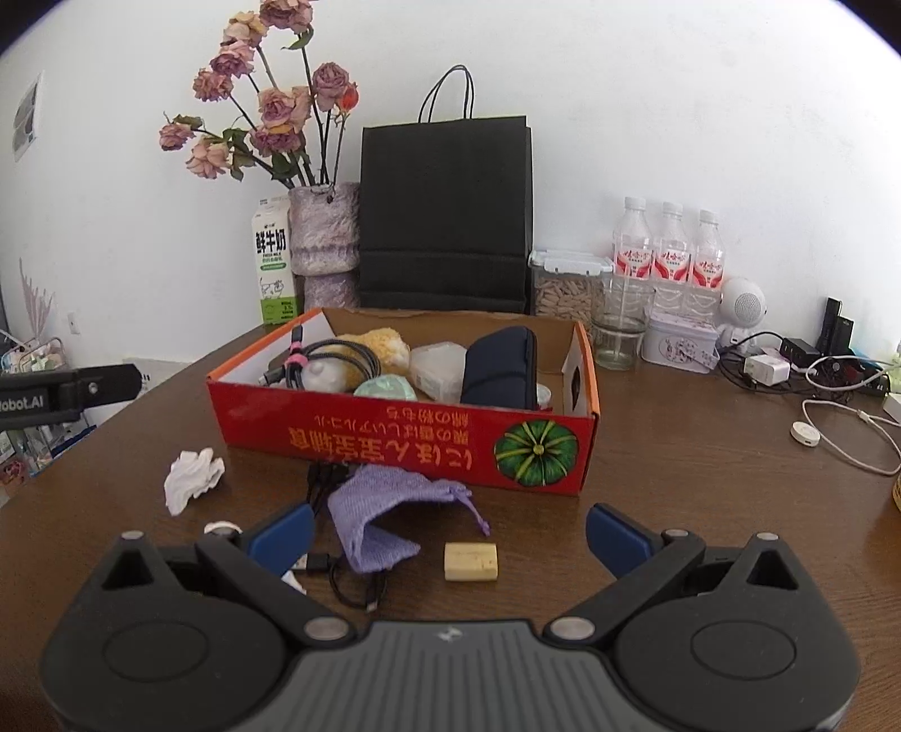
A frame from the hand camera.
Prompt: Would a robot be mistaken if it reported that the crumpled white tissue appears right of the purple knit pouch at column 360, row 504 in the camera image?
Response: Yes.

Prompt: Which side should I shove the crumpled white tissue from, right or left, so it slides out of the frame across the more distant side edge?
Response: Left.

